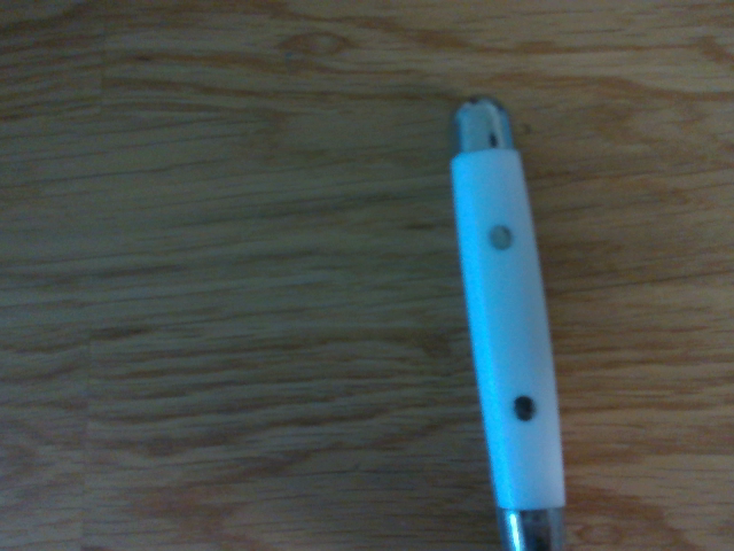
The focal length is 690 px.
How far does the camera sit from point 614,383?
148 millimetres

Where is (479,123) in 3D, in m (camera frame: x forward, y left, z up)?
(0.146, -0.023, 0.031)

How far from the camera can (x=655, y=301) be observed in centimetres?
15.0

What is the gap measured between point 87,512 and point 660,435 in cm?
12.4

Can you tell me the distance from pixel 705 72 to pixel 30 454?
0.172 meters

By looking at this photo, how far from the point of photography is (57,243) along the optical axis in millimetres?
162

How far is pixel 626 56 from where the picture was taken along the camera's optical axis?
0.158 meters

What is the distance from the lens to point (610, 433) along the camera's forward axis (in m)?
0.147

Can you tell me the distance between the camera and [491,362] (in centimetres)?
13.7

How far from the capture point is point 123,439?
155mm

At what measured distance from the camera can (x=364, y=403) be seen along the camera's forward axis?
0.152 meters

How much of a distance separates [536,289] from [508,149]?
1.18 inches

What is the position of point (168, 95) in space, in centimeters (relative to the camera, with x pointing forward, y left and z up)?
(16.5, 4.7, 4.1)

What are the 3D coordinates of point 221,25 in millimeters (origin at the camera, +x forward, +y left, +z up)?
(166, 35, 58)

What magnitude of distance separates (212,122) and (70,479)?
0.086 metres

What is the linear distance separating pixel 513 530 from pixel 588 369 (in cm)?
3.8

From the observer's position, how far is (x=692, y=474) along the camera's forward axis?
145 mm

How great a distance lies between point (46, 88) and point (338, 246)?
8.0 centimetres
